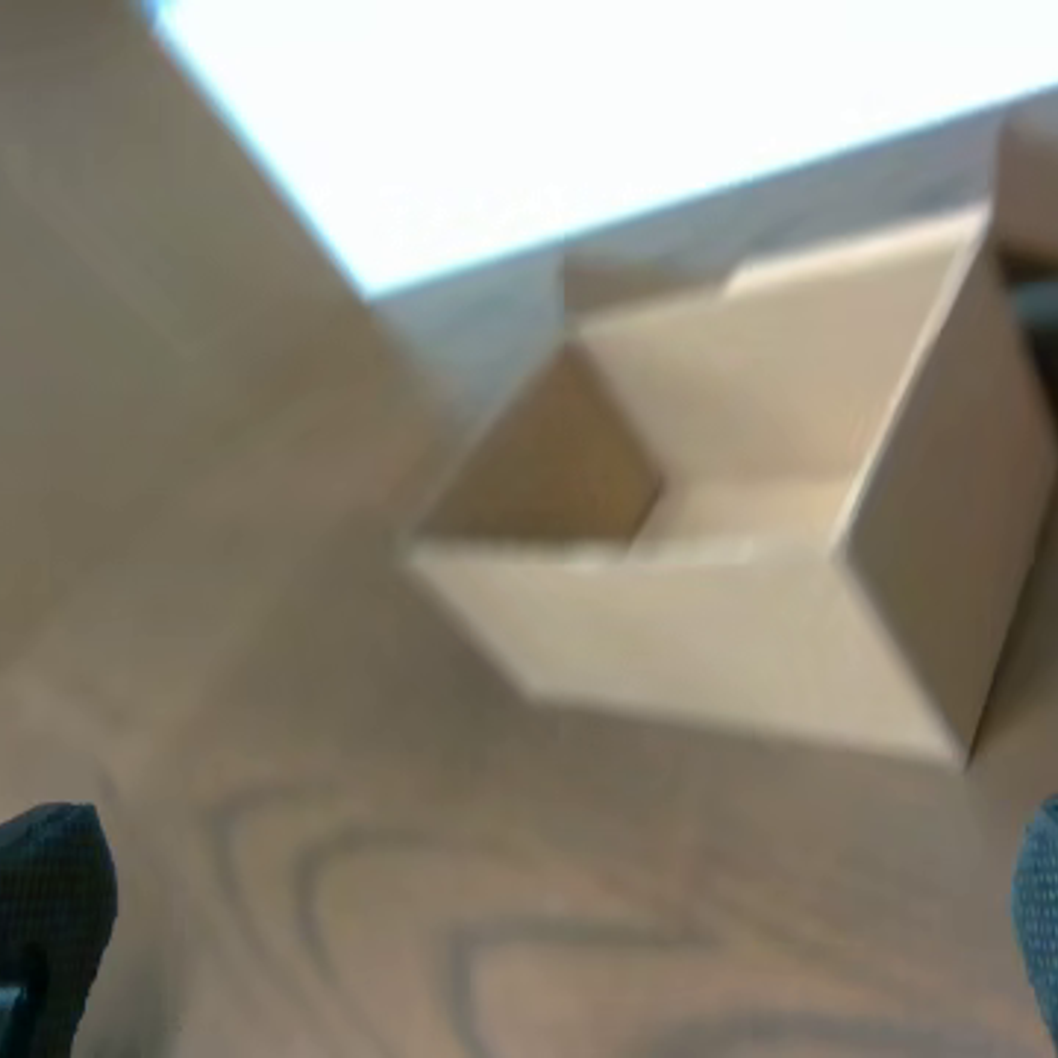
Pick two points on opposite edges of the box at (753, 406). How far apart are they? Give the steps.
True span ≈ 21.0 cm
Edge pixels: (557, 353), (1051, 487)
Span in the image = √((1051 - 557)² + (487 - 353)²) = 512 px
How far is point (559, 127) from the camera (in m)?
0.79
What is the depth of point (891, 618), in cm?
25.1
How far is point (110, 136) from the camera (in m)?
0.92
